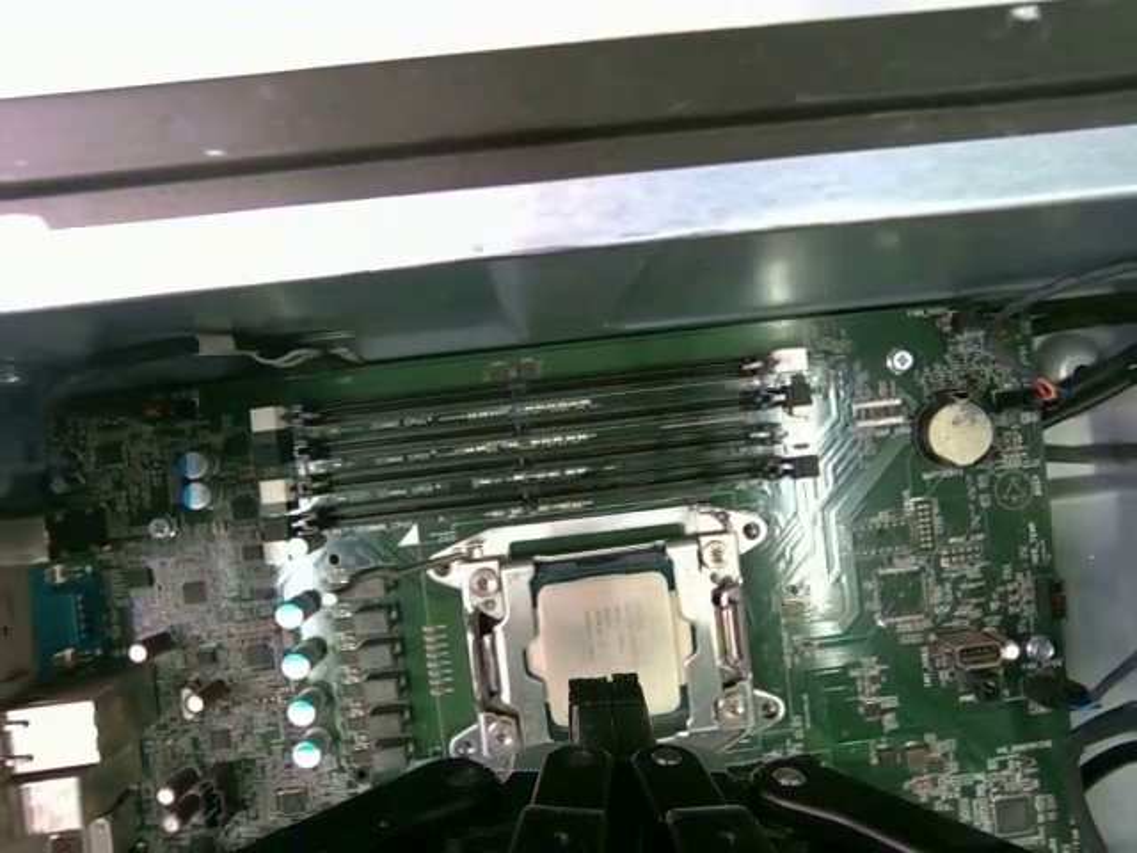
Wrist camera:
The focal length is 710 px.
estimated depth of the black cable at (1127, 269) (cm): 17.5
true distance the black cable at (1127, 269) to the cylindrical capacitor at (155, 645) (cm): 28.1
